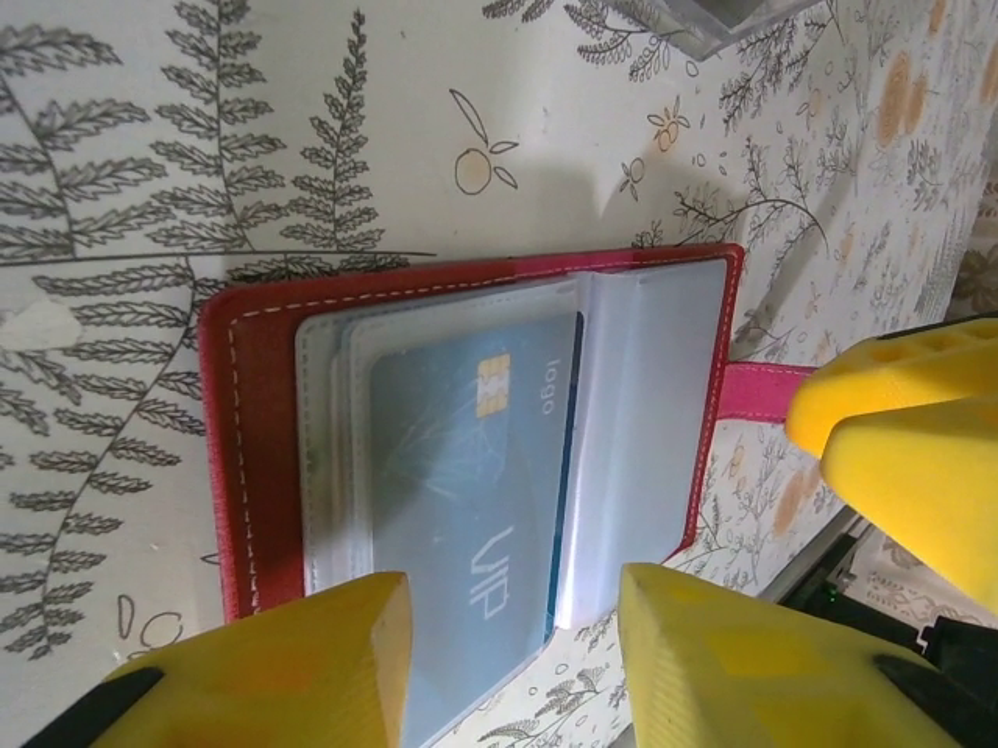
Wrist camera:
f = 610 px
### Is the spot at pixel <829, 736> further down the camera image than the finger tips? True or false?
True.

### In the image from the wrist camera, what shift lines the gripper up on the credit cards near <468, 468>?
Move the gripper 0.3 in left and 0.3 in up.

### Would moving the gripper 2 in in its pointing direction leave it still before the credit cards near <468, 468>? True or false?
False

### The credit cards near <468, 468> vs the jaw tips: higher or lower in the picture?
The credit cards near <468, 468> is higher in the picture.

